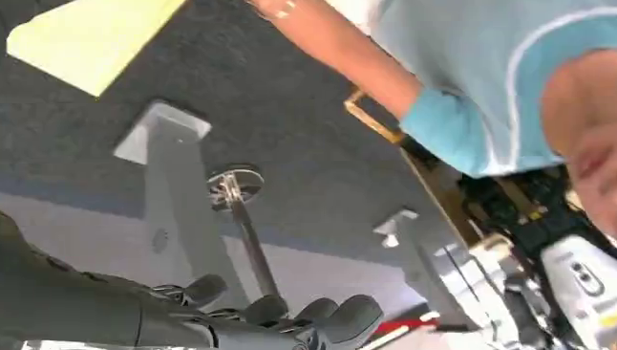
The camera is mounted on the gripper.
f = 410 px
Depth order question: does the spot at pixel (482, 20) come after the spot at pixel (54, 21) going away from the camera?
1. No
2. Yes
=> 2
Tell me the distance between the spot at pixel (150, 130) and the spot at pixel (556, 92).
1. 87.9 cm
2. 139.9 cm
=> 2
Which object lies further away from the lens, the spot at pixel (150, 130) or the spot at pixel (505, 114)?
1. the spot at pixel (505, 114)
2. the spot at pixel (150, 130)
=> 2
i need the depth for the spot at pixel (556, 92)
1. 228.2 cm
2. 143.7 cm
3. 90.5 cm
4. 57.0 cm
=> 4
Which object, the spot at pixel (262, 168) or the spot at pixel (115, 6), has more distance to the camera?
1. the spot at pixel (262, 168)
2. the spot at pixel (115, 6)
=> 1
